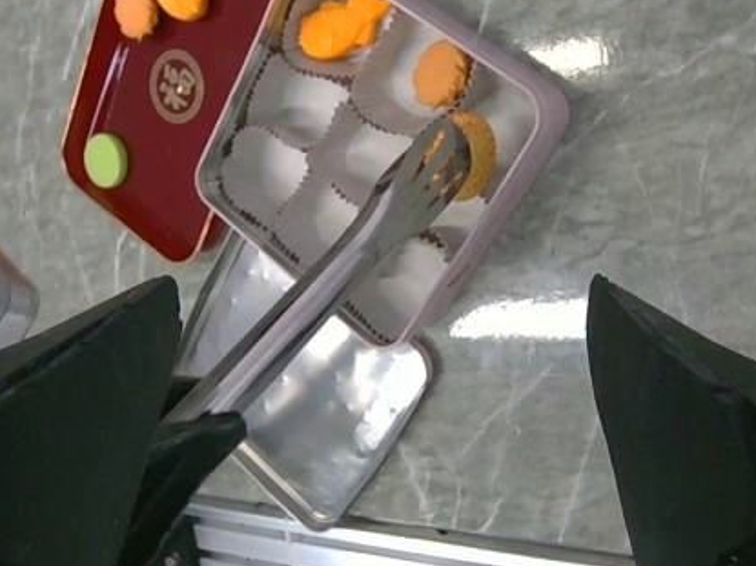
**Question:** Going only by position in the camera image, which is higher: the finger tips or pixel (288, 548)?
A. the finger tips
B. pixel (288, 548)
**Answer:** A

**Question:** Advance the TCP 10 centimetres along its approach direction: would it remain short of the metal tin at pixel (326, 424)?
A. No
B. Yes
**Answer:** B

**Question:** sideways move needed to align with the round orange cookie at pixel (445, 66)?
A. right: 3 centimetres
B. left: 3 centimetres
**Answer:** A

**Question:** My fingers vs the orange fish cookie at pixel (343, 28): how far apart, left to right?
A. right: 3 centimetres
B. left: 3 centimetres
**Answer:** B

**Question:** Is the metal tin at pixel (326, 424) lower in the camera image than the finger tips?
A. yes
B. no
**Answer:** A

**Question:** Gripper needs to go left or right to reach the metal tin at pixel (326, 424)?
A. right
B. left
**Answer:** B

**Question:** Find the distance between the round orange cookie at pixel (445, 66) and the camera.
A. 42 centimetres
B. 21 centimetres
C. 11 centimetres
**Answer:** A

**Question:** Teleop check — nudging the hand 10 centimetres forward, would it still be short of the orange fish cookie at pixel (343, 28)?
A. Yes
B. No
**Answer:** A

